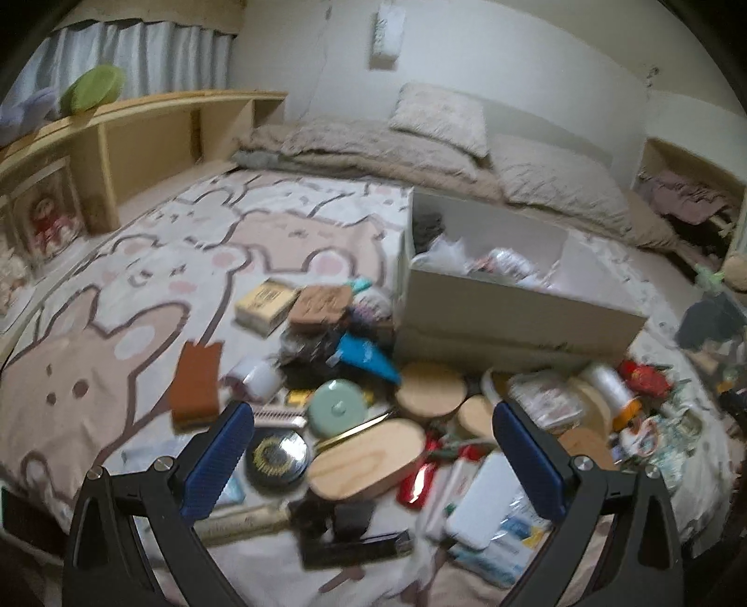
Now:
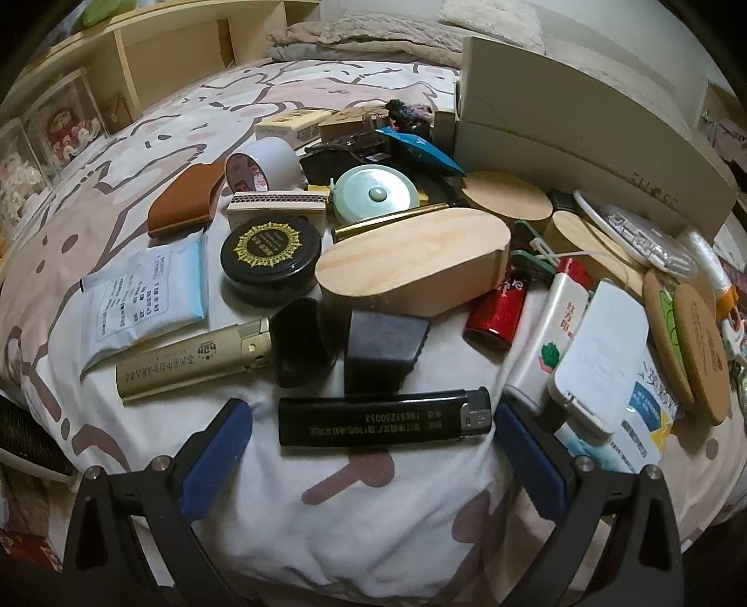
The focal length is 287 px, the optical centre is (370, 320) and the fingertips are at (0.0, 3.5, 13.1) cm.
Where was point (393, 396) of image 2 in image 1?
[359, 539]
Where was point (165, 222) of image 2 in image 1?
[185, 416]
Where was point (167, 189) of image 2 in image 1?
[175, 376]
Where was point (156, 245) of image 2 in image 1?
[181, 433]
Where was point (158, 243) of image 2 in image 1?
[182, 432]
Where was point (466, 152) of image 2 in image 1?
[402, 350]
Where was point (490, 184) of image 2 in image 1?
[419, 380]
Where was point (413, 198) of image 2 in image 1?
[363, 410]
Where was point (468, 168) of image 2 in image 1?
[404, 361]
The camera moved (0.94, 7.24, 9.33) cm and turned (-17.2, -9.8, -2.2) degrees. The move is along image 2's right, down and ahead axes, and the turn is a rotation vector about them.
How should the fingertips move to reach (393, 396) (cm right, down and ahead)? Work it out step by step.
Match in image 1: (359, 539)
Lens distortion: too large to triangulate
Depth by eye ≈ 9.9 cm
Right of the camera = (x − centre x) × depth / focal length = (393 − 370) × 9.9 / 287 = 0.8 cm
Down from the camera = (y − centre y) × depth / focal length = (396 − 320) × 9.9 / 287 = 2.6 cm
From the fingertips = (right, down, depth) − fingertips = (0.8, 2.6, 9.9) − (0.0, 3.5, 13.1) = (0.8, -0.9, -3.2) cm
Between the fingers? maybe
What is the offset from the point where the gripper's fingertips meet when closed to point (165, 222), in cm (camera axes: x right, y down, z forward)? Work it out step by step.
Match in image 1: (185, 416)
Lens distortion: too large to triangulate
Depth by eye ≈ 13.8 cm
Right of the camera ≈ -12.8 cm
Down from the camera ≈ -6.1 cm
From the fingertips = (right, down, depth) − fingertips = (-12.8, -6.1, 13.8) − (0.0, 3.5, 13.1) = (-12.8, -9.6, 0.7) cm
Between the fingers? no
